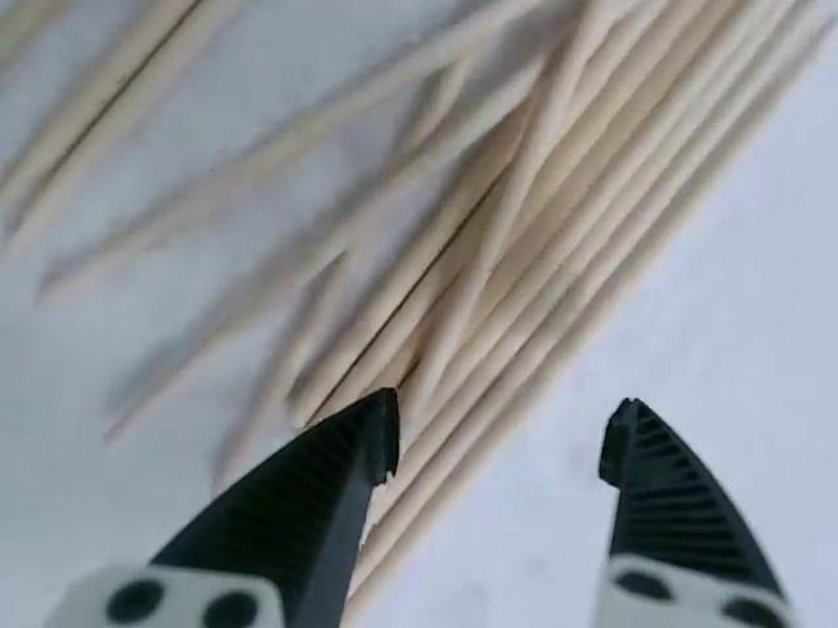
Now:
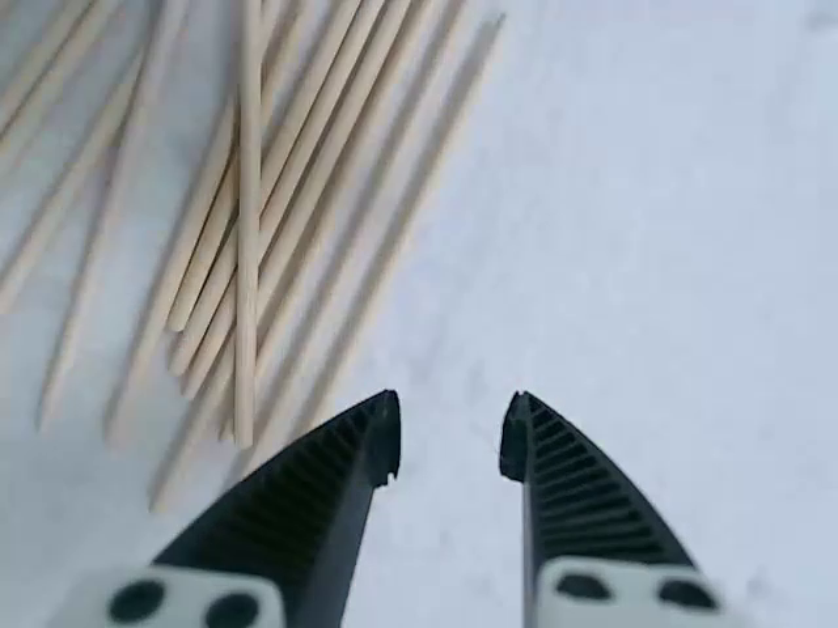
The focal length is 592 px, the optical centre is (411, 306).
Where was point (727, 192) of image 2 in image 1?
out of view
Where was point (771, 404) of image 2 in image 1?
out of view
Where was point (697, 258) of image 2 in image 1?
out of view
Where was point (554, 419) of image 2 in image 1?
on the gripper
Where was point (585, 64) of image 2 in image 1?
out of view
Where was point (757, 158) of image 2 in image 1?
out of view
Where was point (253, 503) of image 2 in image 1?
on the gripper
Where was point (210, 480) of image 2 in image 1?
hidden
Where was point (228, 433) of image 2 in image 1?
hidden
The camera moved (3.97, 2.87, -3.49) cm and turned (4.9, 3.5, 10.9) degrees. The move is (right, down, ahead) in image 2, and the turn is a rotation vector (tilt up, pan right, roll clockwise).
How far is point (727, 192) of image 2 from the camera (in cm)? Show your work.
In image 1: out of view, so can't triangulate
Estimated depth ≈ 20.9 cm
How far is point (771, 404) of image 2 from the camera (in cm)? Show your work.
In image 1: out of view, so can't triangulate
Estimated depth ≈ 23.4 cm
